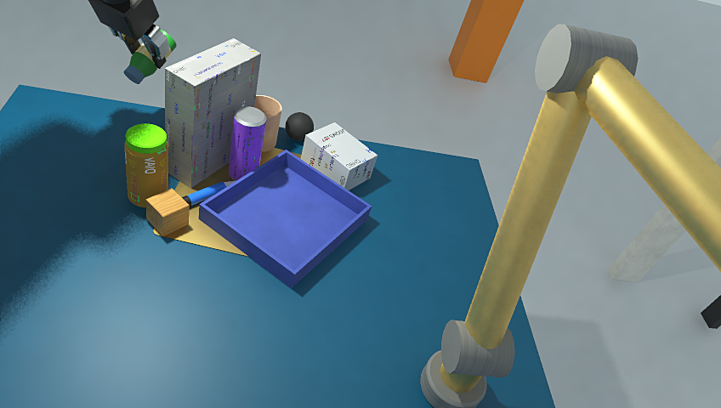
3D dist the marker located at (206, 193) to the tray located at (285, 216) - 137 mm
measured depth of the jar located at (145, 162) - 829 mm
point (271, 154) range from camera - 1067 mm
